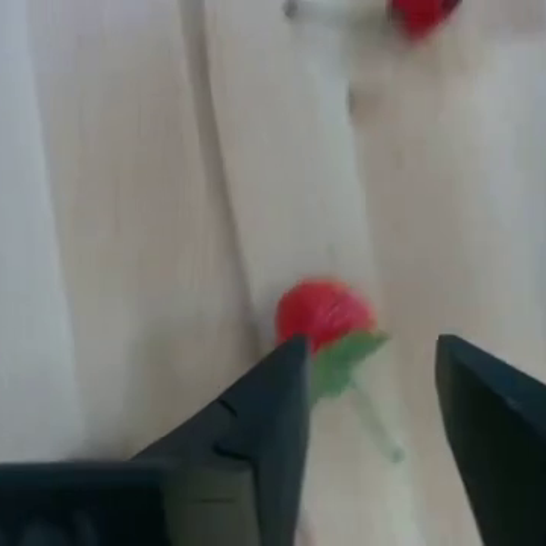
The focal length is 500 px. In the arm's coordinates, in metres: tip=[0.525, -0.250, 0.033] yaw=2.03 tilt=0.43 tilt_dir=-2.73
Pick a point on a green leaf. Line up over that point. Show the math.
Green leaf: at (342, 363)
Spot straight below the gripper: (375, 343)
Error right in the image ≈ -0.009 m
Error up in the image ≈ -0.005 m
Image right, in the arm's axes = (cos(yaw), sin(yaw)) = (cos(2.03), sin(2.03)) = (-0.443, 0.896)
Image up, in the arm's axes = (-sin(yaw), cos(yaw)) = (-0.896, -0.443)
Move = error right × image right + error up × image up = -0.009 × (-0.443, 0.896) + (-0.005) × (-0.896, -0.443) = (0.008, -0.006) m
Target = tip + move = (0.525, -0.250) + (0.008, -0.006) = (0.533, -0.256) m
Length of the move = √(0.008² + (-0.006)²) = 0.010 m
Already lined up (within 0.02 m)? 0.010 < 0.02, so yes
